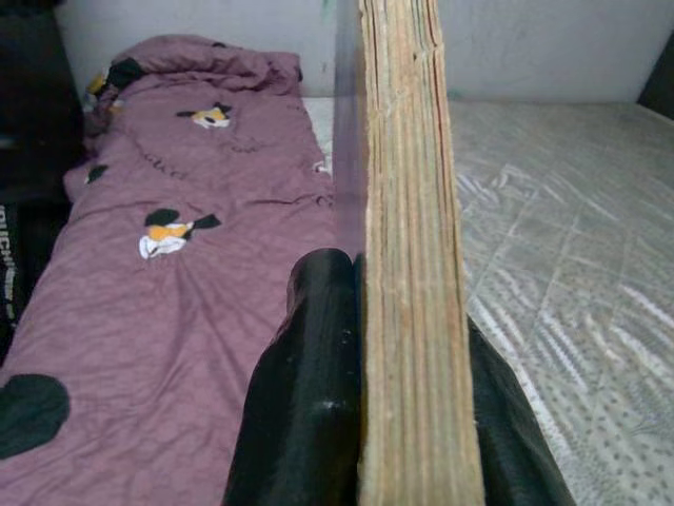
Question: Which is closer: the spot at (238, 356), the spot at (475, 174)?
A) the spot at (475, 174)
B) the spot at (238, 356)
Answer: B) the spot at (238, 356)

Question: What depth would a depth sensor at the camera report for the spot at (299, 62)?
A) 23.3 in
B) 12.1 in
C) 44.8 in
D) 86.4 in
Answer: C) 44.8 in

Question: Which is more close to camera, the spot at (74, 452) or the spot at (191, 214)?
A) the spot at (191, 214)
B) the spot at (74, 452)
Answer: B) the spot at (74, 452)

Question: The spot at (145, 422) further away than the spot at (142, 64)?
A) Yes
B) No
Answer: B) No

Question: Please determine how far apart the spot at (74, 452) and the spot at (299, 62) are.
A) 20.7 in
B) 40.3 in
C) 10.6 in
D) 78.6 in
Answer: B) 40.3 in

